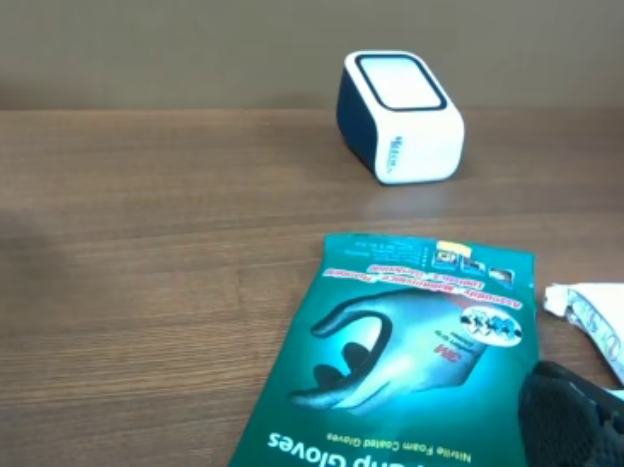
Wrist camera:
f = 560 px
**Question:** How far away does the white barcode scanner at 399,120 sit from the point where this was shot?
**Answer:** 19.1 inches

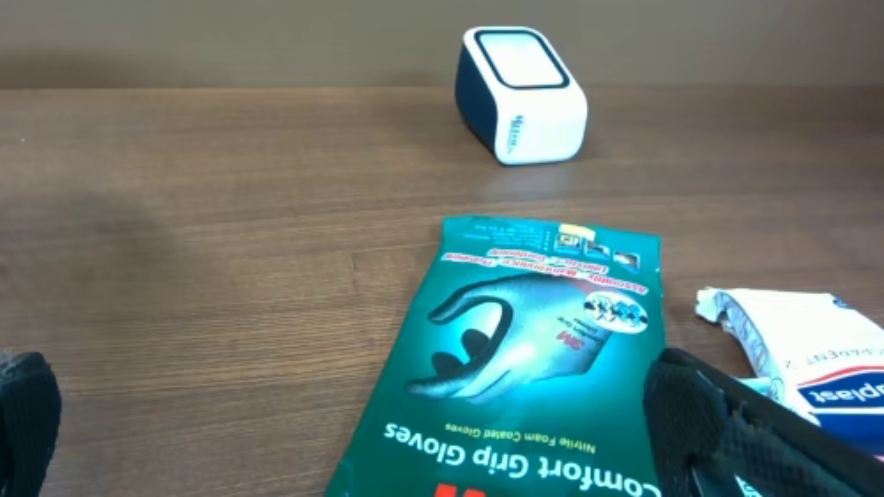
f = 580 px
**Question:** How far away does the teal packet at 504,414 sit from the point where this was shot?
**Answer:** 10.4 inches

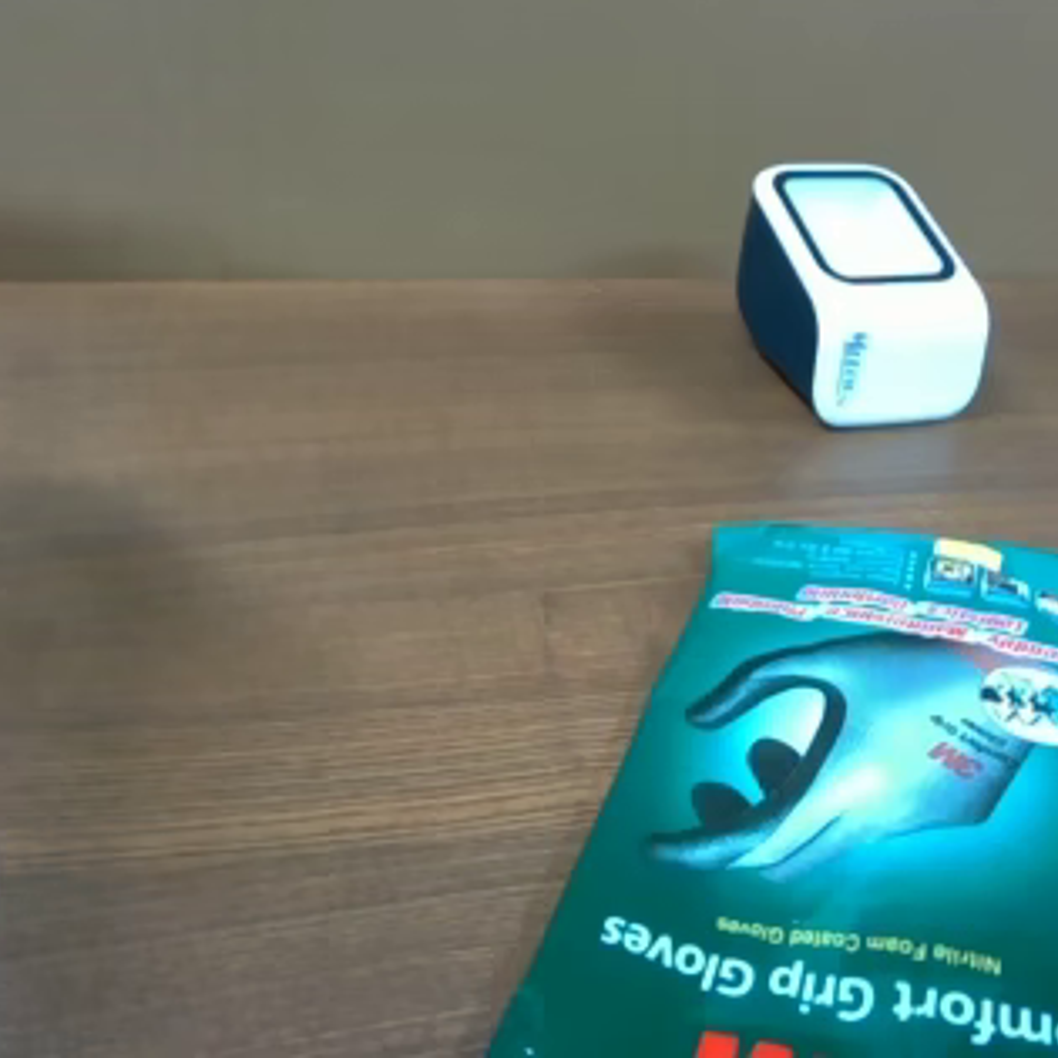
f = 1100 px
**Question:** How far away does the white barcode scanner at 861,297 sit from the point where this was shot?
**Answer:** 18.9 inches

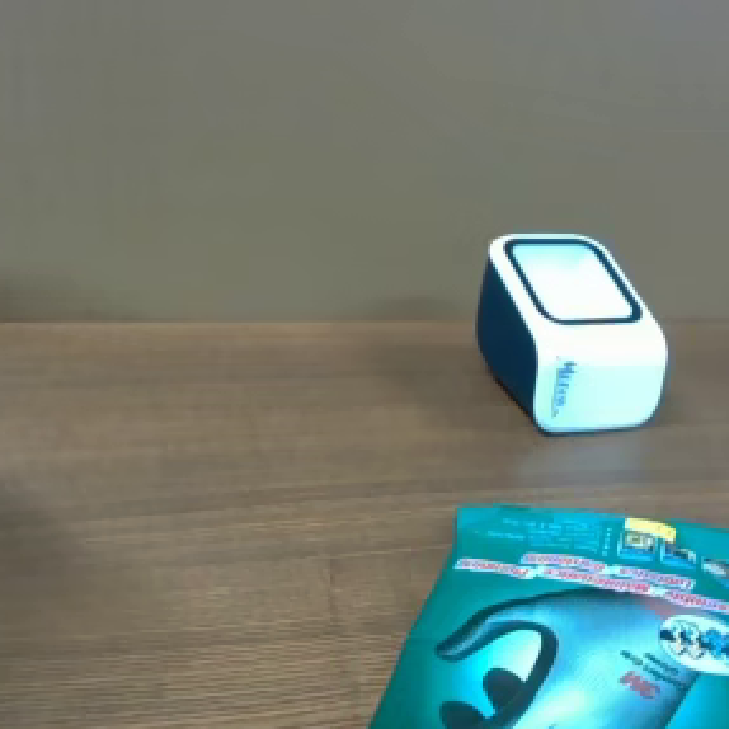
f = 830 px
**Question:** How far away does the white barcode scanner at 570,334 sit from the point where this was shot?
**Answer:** 18.9 inches

